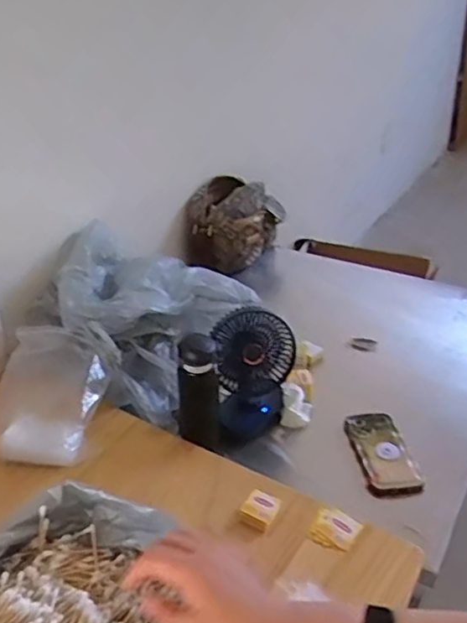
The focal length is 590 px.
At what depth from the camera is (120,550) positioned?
64.2cm

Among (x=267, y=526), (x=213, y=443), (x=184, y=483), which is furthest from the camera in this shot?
(x=213, y=443)

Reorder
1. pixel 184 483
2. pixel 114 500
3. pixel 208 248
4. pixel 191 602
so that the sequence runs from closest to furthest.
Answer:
pixel 191 602, pixel 114 500, pixel 184 483, pixel 208 248

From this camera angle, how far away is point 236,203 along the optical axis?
1.55m

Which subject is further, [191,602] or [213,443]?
[213,443]

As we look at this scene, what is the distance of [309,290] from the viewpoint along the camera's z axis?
1.61 metres

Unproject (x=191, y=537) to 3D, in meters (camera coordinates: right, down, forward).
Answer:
(-0.037, 0.194, 0.515)

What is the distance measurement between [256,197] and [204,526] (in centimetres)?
98.3

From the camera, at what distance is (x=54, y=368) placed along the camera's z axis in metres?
1.00

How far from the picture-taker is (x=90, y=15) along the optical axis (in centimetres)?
121.3

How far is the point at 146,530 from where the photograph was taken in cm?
62.5

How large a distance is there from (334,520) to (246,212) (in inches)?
36.47

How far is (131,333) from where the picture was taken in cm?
110.1

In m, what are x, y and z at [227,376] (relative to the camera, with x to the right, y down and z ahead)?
(-0.011, 0.110, 1.020)

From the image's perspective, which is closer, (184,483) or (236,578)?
(236,578)

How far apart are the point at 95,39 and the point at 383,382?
111.5 centimetres

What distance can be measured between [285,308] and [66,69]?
0.85 m

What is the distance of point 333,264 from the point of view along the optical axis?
1.63 meters

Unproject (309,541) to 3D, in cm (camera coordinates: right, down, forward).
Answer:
(9.8, 29.9, 79.4)

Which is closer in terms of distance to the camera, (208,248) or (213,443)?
(213,443)

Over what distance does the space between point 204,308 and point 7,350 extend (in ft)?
1.27

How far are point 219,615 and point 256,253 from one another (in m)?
1.23

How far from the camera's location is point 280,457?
3.571 ft
